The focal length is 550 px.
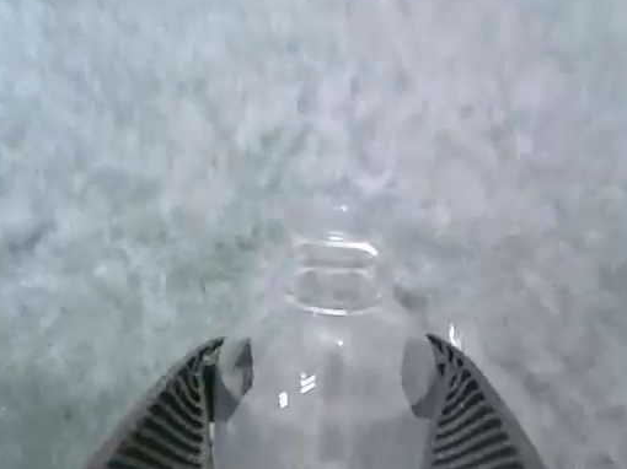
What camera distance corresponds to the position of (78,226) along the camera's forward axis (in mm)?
216

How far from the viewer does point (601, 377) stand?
0.21m

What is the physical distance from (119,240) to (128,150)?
4.0 cm

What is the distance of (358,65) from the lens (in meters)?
0.27

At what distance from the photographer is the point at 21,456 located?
0.595 feet

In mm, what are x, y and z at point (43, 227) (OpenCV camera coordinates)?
(-100, -2, 215)

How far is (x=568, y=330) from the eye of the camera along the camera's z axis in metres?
0.22

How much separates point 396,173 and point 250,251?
0.07 meters

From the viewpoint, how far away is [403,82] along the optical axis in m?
0.27

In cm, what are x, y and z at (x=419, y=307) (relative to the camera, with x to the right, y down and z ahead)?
(4.2, 2.9, 21.7)

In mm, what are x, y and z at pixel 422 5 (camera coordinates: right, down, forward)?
(57, -119, 291)

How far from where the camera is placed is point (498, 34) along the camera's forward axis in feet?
0.95

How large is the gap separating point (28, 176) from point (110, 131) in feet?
0.12

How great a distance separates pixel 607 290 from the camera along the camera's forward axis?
233 millimetres

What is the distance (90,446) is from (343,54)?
0.650 ft

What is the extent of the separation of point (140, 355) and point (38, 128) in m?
0.10

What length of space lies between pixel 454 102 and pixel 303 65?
0.243ft

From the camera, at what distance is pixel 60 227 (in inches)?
8.48
